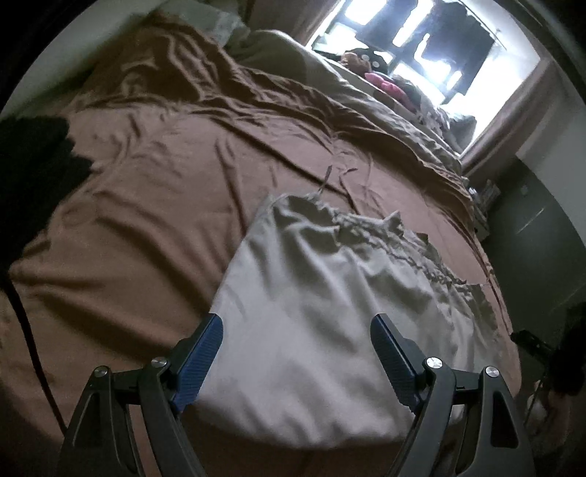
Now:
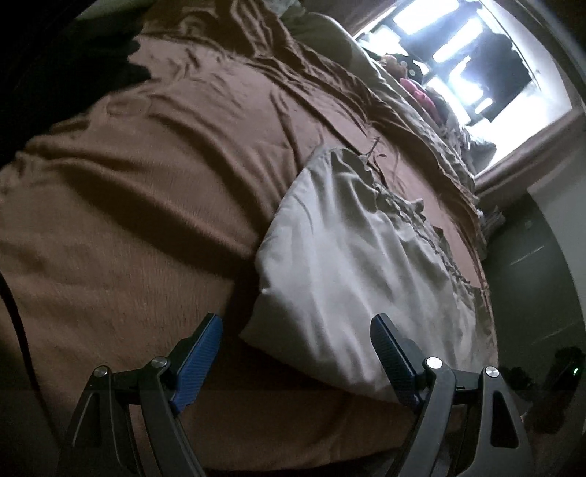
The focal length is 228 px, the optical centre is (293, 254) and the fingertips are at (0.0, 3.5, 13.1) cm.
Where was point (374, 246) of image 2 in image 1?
[331, 298]
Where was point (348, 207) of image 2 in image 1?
[298, 263]
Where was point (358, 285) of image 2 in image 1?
[310, 351]
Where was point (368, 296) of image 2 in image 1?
[323, 359]
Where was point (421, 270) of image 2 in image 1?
[396, 300]
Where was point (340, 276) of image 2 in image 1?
[279, 353]
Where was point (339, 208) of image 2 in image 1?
[287, 268]
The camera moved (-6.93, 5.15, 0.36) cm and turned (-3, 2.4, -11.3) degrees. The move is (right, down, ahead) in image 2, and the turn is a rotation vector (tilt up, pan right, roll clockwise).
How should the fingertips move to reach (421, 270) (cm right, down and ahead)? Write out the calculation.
Same point in image 1: (396, 300)
Lens distortion: too large to triangulate
Estimated depth ≈ 29.2 cm
Right of the camera ≈ 18.4 cm
Down from the camera ≈ 2.2 cm
From the fingertips = (right, down, depth) - fingertips = (18.4, 2.2, 29.2) - (0.0, 3.5, 13.1) = (18.4, -1.3, 16.1) cm
Is that point where the fingertips would close? no
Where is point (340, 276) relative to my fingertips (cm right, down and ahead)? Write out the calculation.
Same point in image 1: (279, 353)
Lens distortion: small
Corrected for the turn = (279, 353) rotated by (3, -2.4, 11.3) degrees = (252, 334)
Parallax in x = 252 - 340 = -88 px
Pixels from centre = 252 - 293 = -41 px
Depth = (focal length · move right - pixels from centre · move ahead) / parallax = (228 · (-6.93) - (-41) · 0.36) / (-88) = (-1580.04 - (-14.76)) / (-88) = -1565.28 / (-88) = 17.8 cm
Right of the camera = (x - centre x) · depth / focal length = (340 - 293) · 17.8 / 228 = 3.7 cm
Down from the camera = (y - centre y) · depth / focal length = (276 - 254) · 17.8 / 228 = 1.7 cm
From the fingertips = (right, down, depth) - fingertips = (3.7, 1.7, 17.8) - (0.0, 3.5, 13.1) = (3.7, -1.8, 4.7) cm
Is that point where the fingertips would close? no
